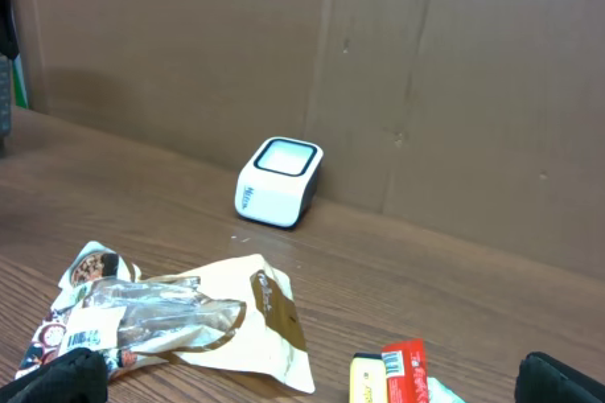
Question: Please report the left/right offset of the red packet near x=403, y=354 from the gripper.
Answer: Right: 2.7 inches

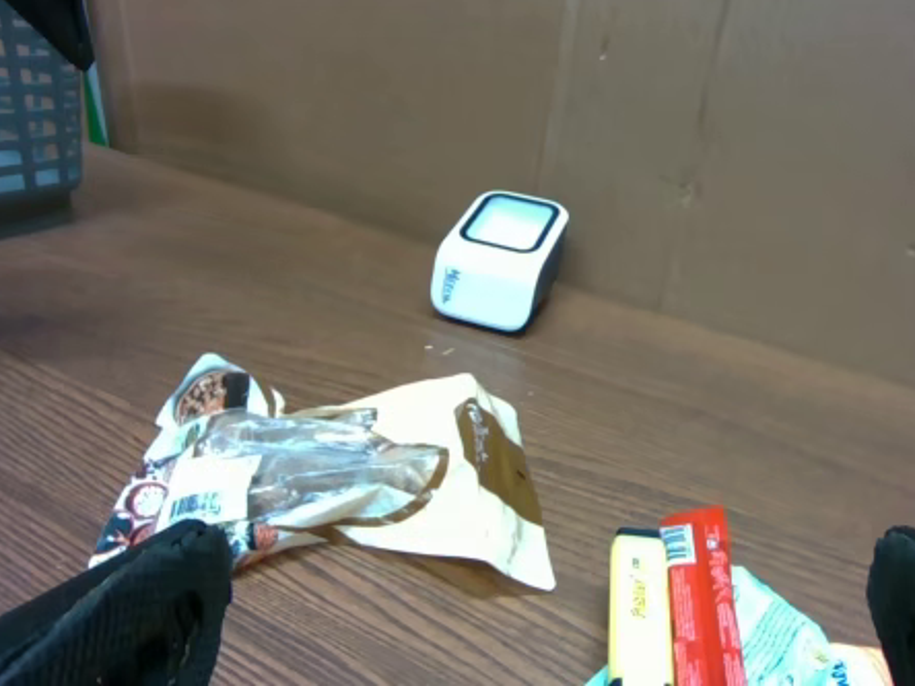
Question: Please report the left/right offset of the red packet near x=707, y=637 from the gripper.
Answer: Right: 2.4 inches

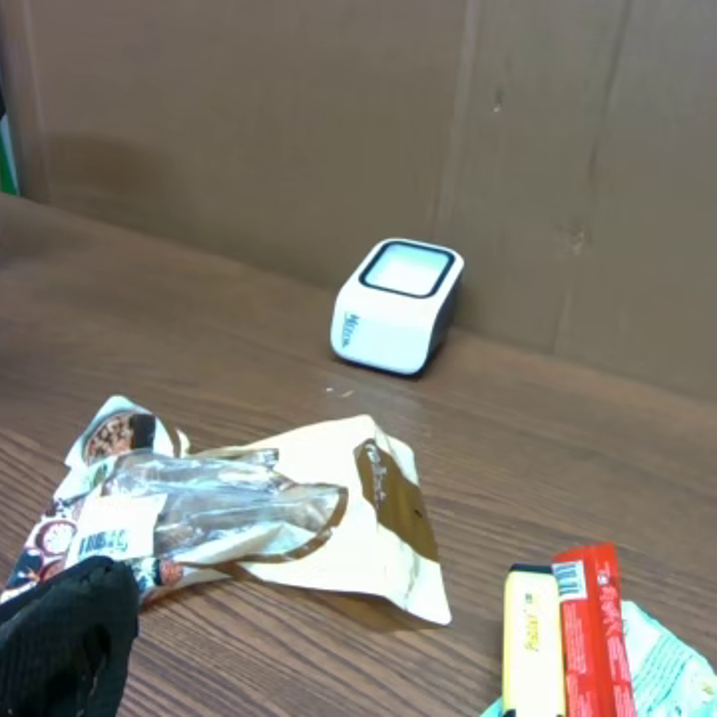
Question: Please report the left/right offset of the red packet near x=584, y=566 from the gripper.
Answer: Right: 2.7 inches

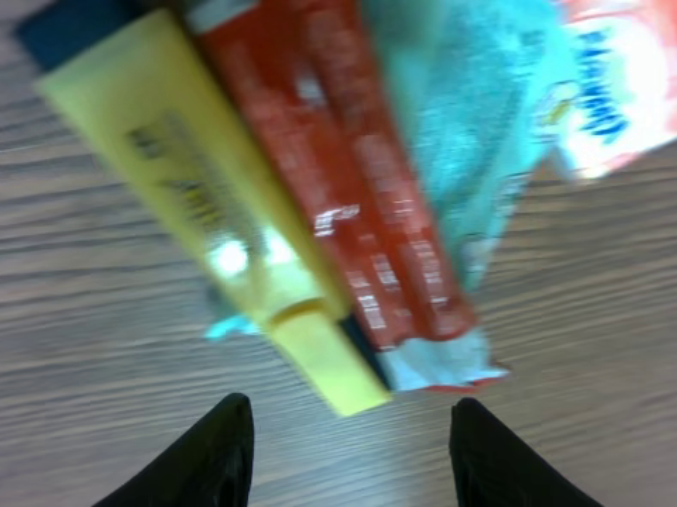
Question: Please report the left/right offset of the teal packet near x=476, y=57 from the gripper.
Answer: Right: 0.9 inches

